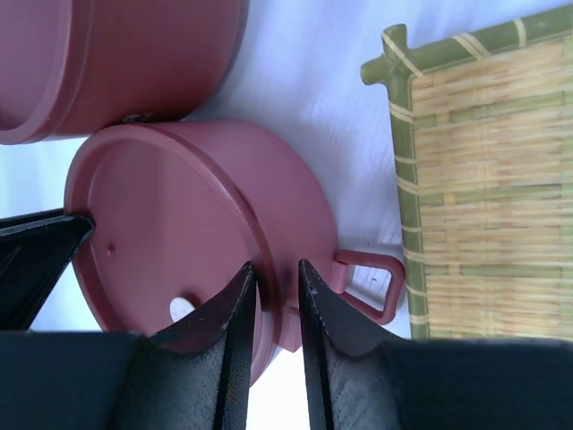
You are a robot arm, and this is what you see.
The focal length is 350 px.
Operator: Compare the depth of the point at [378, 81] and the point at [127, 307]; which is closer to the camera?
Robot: The point at [378, 81]
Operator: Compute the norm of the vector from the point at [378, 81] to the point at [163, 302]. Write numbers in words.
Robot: Sixteen centimetres
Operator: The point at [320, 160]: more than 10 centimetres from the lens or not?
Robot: Yes
